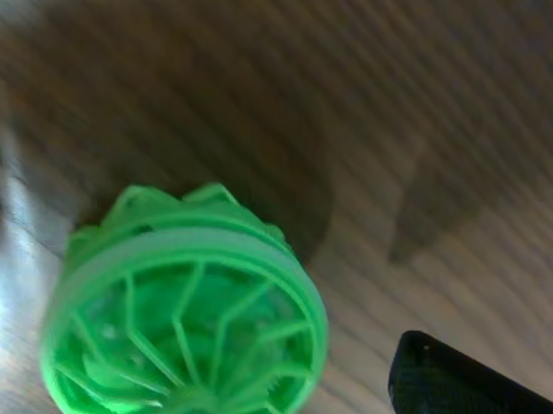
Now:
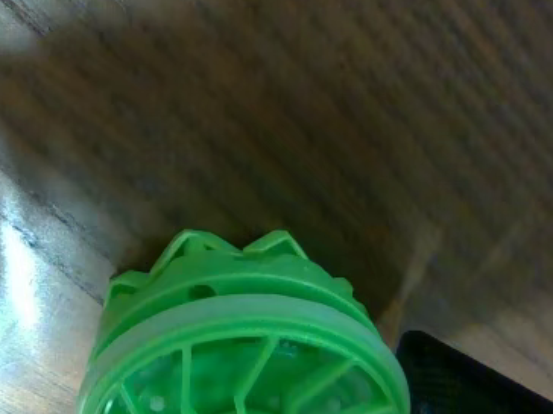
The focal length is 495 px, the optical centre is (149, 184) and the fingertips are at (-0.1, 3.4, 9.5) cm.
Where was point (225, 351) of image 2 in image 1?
[165, 280]
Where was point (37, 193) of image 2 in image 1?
[0, 157]
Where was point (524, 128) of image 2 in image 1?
[415, 85]
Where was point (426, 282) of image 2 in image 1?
[347, 227]
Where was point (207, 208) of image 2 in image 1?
[150, 166]
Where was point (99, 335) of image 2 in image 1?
[58, 283]
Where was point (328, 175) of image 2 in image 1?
[253, 131]
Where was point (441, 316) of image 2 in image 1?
[363, 257]
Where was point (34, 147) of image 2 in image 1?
out of view
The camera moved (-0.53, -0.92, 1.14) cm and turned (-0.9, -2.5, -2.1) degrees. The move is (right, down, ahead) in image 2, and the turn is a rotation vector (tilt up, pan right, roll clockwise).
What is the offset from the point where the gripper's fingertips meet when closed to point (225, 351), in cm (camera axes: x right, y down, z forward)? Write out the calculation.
Same point in image 1: (165, 280)
Lens distortion: small
With the camera's turn undone = (165, 280) rotated by (0.9, 2.5, 2.1) degrees = (183, 273)
Disparity in y = 273 - 351 = -78 px
Pixels from centre = 273 - 184 = 89 px
Depth = (focal length * move down - pixels from centre * move ahead) / disparity = (495 * (-0.92) - 89 * 1.14) / (-78) = (-455.4 - 101.46) / (-78) = -556.86 / (-78) = 7.1 cm
Right of the camera = (x - centre x) * depth / focal length = (225 - 149) * 7.1 / 495 = 1.1 cm
Down from the camera = (y - centre y) * depth / focal length = (351 - 184) * 7.1 / 495 = 2.4 cm
Offset = (right, down, depth) - fingertips = (1.1, 2.4, 7.1) - (-0.1, 3.4, 9.5) = (1.2, -1.0, -2.4) cm
Is that point where the fingertips would close? no
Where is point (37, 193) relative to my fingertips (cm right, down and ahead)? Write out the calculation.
Same point in image 1: (0, 157)
Lens distortion: small
With the camera's turn undone = (0, 157) rotated by (0.9, 2.5, 2.1) degrees = (24, 145)
Disparity in y = 145 - 193 = -48 px
Pixels from centre = 145 - 184 = -39 px
Depth = (focal length * move down - pixels from centre * move ahead) / disparity = (495 * (-0.92) - (-39) * 1.14) / (-48) = (-455.4 - (-44.46)) / (-48) = -410.94 / (-48) = 8.6 cm
Right of the camera = (x - centre x) * depth / focal length = (37 - 149) * 8.6 / 495 = -1.9 cm
Down from the camera = (y - centre y) * depth / focal length = (193 - 184) * 8.6 / 495 = 0.2 cm
Offset = (right, down, depth) - fingertips = (-1.9, 0.2, 8.6) - (-0.1, 3.4, 9.5) = (-1.8, -3.2, -0.9) cm
Is that point where the fingertips would close? no
